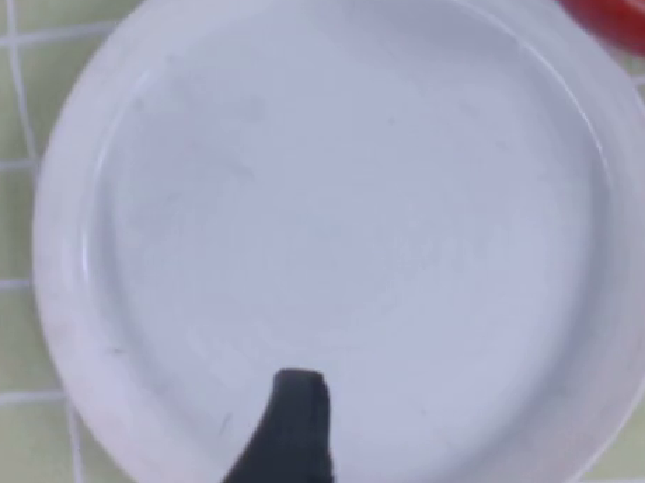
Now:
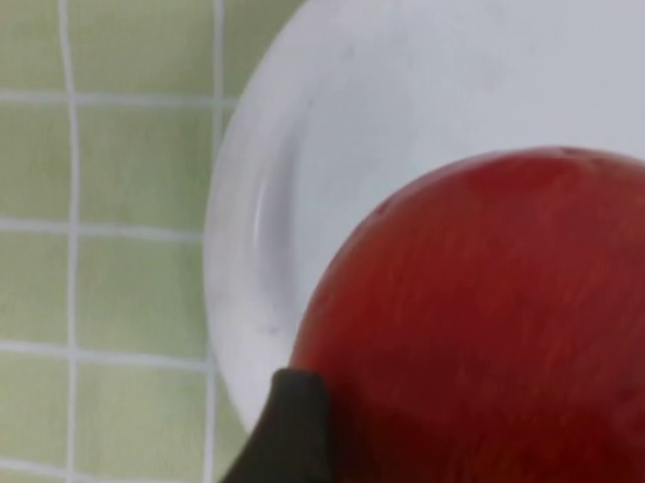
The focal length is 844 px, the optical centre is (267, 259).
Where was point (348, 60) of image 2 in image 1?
[133, 113]
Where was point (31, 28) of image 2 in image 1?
out of view
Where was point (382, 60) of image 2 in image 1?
[161, 109]
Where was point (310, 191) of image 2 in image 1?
[122, 226]
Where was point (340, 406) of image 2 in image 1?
moved
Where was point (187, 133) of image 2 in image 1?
[10, 193]
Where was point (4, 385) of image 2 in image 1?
out of view
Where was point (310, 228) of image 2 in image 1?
[128, 258]
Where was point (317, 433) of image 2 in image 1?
on the gripper
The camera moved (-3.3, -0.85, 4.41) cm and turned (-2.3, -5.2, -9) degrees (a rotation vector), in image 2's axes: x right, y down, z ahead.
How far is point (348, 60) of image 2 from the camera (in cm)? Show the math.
Match in image 1: (133, 113)
Lens distortion: small
Without the rotation = (133, 113) rotated by (2.3, 5.2, 9) degrees = (237, 66)
Shift in x = 237 - 348 = -111 px
Pixels from centre = 237 - 267 = -30 px
Depth = (focal length * move right - pixels from centre * move ahead) / shift = (844 * (-3.3) - (-30) * 4.41) / (-111) = (-2785.2 - (-132.3)) / (-111) = -2652.9 / (-111) = 23.9 cm
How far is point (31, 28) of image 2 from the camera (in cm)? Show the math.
Match in image 1: out of view, so can't triangulate
Depth by eye ~ 27.6 cm
